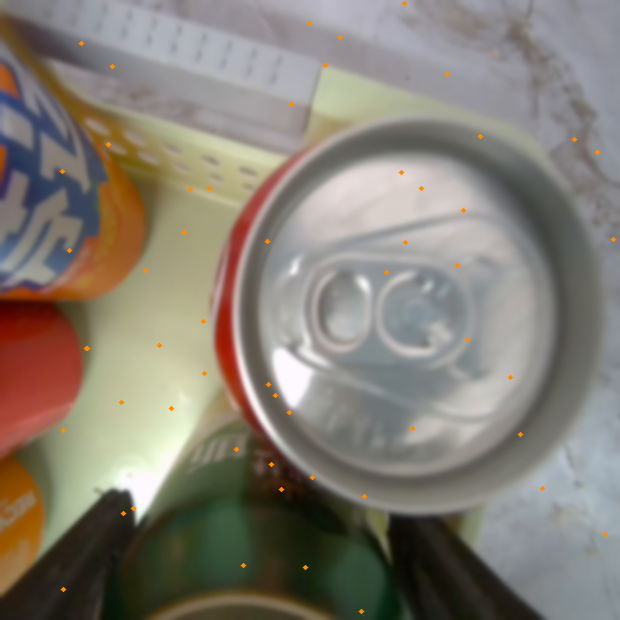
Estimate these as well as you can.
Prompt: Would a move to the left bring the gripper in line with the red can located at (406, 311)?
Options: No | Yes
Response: No

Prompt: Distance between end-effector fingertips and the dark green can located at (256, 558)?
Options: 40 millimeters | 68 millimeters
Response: 40 millimeters

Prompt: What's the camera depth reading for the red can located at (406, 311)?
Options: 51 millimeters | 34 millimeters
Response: 51 millimeters

